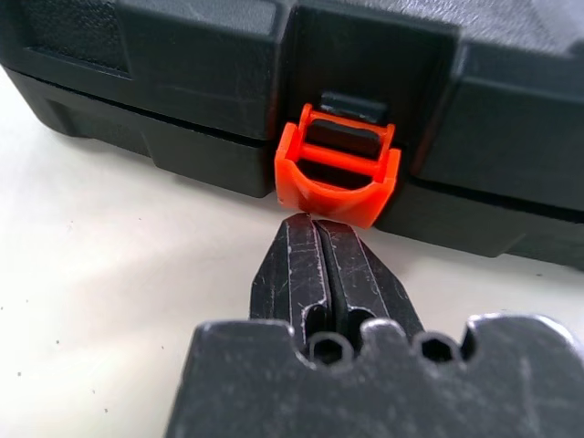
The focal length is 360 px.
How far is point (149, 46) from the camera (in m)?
0.08
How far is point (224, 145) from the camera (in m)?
0.09
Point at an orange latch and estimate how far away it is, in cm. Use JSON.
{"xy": [321, 193], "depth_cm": 7.9}
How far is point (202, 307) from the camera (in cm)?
9.4
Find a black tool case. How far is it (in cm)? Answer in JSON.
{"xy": [192, 84], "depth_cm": 8.1}
